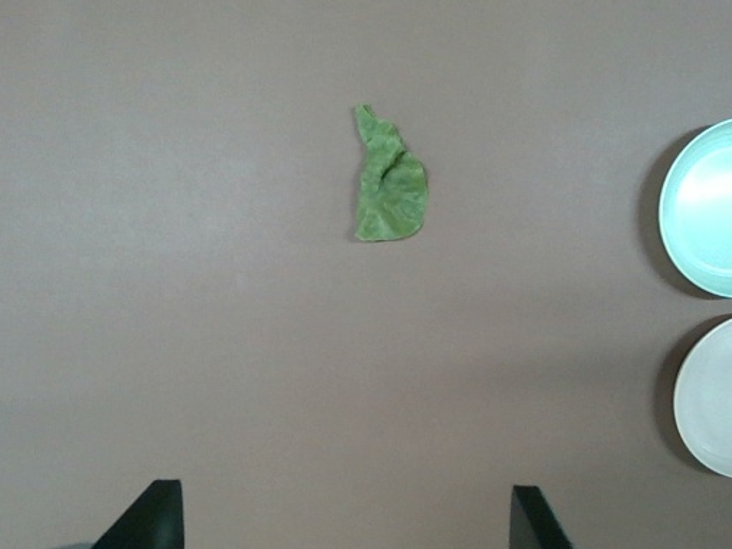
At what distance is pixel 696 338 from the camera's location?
2.080ft

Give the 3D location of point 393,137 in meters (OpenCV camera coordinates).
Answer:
(0.030, -0.148, 0.608)

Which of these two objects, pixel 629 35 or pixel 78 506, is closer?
pixel 629 35

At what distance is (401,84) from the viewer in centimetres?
62.1

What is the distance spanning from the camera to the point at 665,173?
623 millimetres

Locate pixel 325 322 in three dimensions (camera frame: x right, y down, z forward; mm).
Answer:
(-46, 55, 639)

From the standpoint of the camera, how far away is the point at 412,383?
2.104ft

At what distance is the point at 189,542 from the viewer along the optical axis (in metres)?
0.657

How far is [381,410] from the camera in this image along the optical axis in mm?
644

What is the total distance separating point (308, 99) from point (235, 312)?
251mm

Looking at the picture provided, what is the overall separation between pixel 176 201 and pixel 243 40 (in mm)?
190

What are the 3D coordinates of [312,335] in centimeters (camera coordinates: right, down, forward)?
(-6.1, 7.0, 64.0)

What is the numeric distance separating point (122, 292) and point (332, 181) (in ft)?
0.884

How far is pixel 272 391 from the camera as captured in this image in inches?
25.37

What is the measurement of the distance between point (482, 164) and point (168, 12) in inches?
14.89

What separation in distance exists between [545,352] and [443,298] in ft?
0.445

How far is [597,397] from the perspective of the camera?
0.640 metres

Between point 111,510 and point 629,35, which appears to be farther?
point 111,510

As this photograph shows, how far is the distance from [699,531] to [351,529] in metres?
0.424

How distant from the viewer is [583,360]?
0.637 m
